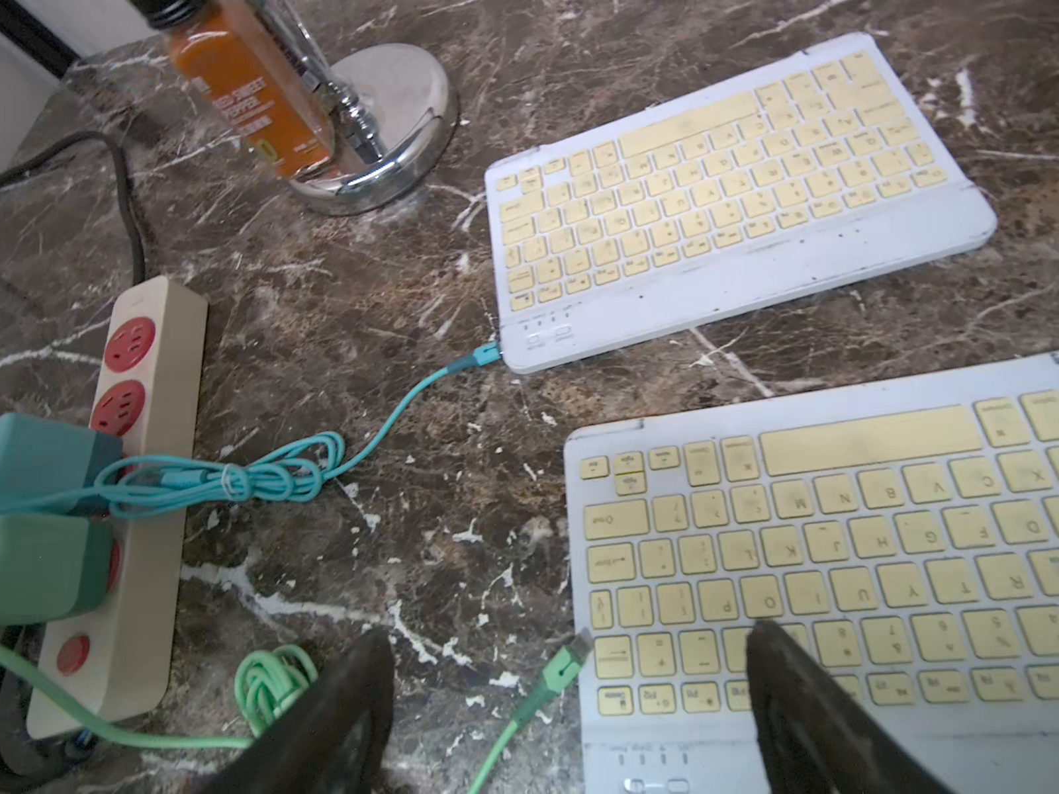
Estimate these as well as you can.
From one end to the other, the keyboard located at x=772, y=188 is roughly 24.6 centimetres.
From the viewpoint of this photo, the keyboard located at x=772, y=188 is 24.1 centimetres away.
